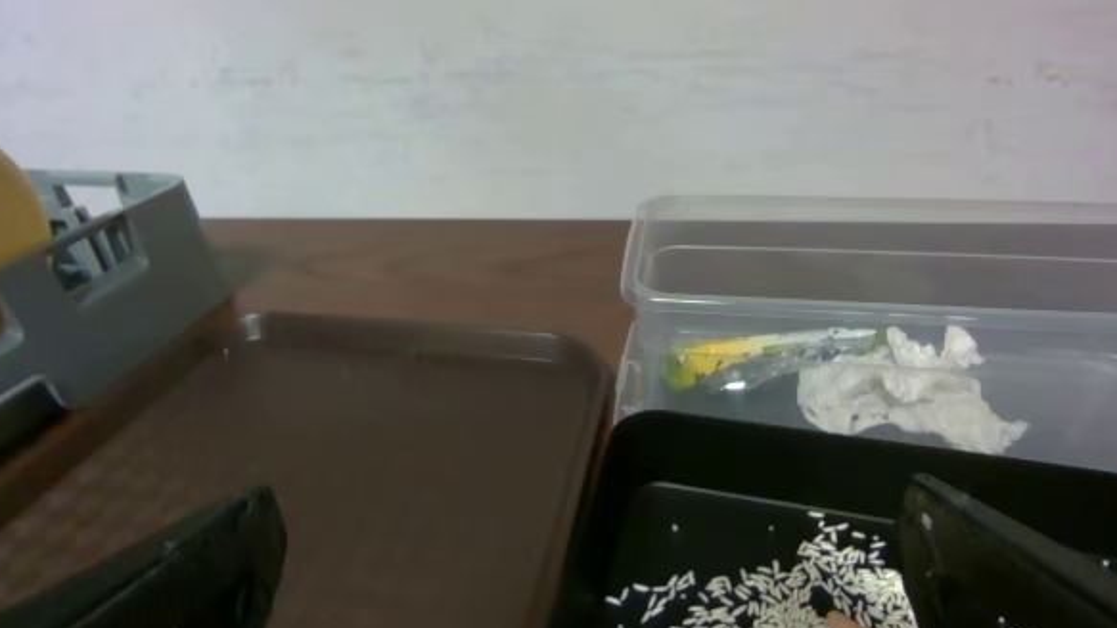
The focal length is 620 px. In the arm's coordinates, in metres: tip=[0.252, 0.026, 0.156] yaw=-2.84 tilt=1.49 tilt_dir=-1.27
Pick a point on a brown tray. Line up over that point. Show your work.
Brown tray: pixel (414, 427)
Going straight down, the gripper lands: below the image
Error right in the image ≈ -0.106 m
Error up in the image ≈ 0.216 m
Image right, in the arm's axes = (cos(yaw), sin(yaw)) = (cos(-2.84), sin(-2.84)) = (-0.955, -0.297)
Image up, in the arm's axes = (-sin(yaw), cos(yaw)) = (0.297, -0.955)
Move = error right × image right + error up × image up = -0.106 × (-0.955, -0.297) + 0.216 × (0.297, -0.955) = (0.165, -0.175) m
Goal = tip + move = (0.252, 0.026) + (0.165, -0.175) = (0.417, -0.149) m
Distance to move = √(0.165² + (-0.175)²) = 0.241 m
Lined up before the move (within 0.02 m)? 0.241 ≥ 0.02, so no
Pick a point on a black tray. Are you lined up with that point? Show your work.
Black tray: pixel (707, 481)
Going straight down, the gripper lands: below the image
Error right in the image ≈ 0.055 m
Error up in the image ≈ 0.164 m
Image right, in the arm's axes = (cos(yaw), sin(yaw)) = (cos(-2.84), sin(-2.84)) = (-0.955, -0.297)
Image up, in the arm's axes = (-sin(yaw), cos(yaw)) = (0.297, -0.955)
Move = error right × image right + error up × image up = 0.055 × (-0.955, -0.297) + 0.164 × (0.297, -0.955) = (-0.004, -0.173) m
Goal = tip + move = (0.252, 0.026) + (-0.004, -0.173) = (0.248, -0.147) m
Distance to move = √((-0.004)² + (-0.173)²) = 0.173 m
Lined up (within 0.02 m)? 0.173 ≥ 0.02, so no
